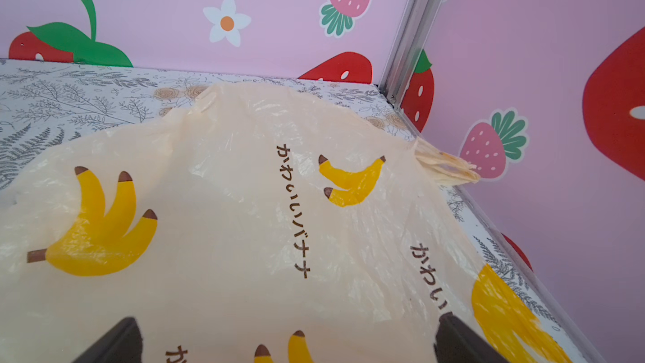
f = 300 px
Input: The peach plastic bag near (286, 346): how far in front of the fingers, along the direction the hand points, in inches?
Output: 2.0 in more.
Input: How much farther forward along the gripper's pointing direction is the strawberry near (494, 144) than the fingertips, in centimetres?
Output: It's 24.9 cm.
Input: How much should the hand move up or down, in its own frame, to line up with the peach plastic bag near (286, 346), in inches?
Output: Go 3.2 in down.
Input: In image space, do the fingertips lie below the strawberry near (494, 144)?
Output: Yes.
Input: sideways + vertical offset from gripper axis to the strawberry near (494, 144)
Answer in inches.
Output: Shift 9.2 in to the right and 1.9 in down.
